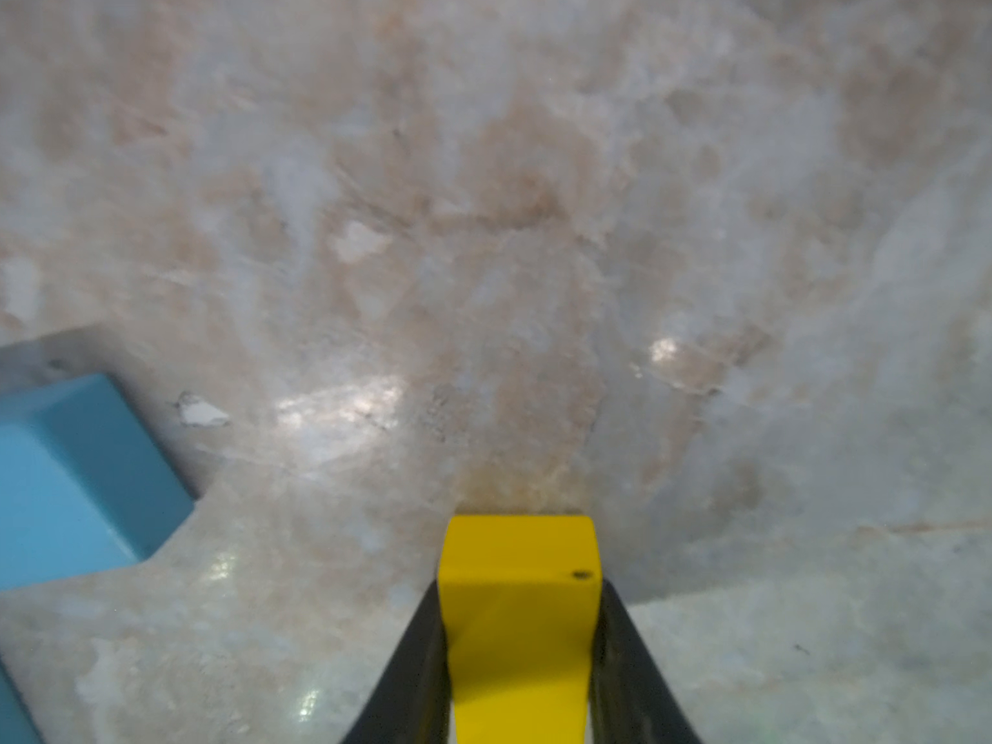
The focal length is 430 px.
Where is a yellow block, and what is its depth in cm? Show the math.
Pixel: (521, 564)
Edge pixels: (445, 629), (595, 629)
Size in pixels = 595 - 445 = 150 px
Real size: about 2.7 cm
Distance = focal length * real size / size in pixels = 430 * 2.7 / 150 = 7.7 cm
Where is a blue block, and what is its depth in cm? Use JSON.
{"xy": [65, 497], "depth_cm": 6.9}
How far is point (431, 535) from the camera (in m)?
0.092
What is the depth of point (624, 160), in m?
0.063
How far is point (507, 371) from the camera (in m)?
0.077
